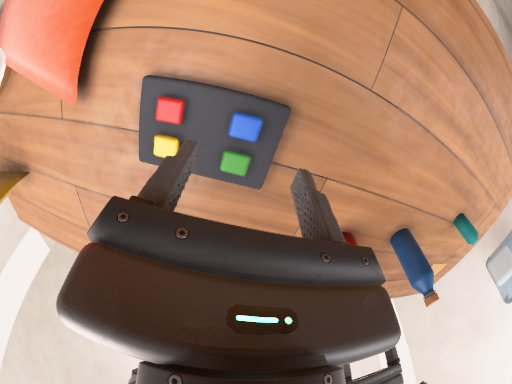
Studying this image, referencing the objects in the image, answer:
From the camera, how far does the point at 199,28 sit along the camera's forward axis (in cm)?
16.0

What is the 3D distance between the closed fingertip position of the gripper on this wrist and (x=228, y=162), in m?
0.09

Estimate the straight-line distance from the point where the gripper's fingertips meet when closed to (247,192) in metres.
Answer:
0.14

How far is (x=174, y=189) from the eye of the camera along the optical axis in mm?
94

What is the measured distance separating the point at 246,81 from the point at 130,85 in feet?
0.49

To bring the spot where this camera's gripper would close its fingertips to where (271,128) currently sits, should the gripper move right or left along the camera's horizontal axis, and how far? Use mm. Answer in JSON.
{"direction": "right", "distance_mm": 25}

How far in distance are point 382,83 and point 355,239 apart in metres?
0.28

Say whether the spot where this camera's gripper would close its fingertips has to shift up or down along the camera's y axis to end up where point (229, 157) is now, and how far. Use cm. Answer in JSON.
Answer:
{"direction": "up", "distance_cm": 2.1}

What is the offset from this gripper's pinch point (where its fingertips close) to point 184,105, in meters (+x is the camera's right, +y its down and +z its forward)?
(-0.073, -0.076, 0.046)

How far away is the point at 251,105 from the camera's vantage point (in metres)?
0.20

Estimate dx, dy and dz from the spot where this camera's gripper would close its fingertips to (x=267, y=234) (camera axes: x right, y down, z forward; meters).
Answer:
(0.011, 0.035, -0.083)

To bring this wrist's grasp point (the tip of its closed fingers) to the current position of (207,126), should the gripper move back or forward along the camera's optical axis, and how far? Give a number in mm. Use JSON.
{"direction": "forward", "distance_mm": 67}

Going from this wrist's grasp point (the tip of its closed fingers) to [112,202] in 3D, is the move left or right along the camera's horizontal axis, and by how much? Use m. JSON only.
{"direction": "left", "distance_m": 0.043}

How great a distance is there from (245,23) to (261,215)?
273 millimetres

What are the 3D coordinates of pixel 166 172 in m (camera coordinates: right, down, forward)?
(-0.048, -0.010, 0.098)

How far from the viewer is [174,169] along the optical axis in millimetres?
102

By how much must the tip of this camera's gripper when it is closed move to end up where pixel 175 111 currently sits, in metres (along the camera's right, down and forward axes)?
(-0.083, -0.069, 0.046)

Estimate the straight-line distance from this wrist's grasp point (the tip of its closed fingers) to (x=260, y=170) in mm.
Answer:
104

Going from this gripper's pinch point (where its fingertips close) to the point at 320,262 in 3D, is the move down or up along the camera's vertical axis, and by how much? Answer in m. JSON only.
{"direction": "down", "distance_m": 0.045}

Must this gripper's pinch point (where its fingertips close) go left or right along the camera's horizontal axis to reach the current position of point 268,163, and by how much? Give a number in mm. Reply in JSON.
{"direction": "right", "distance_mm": 22}
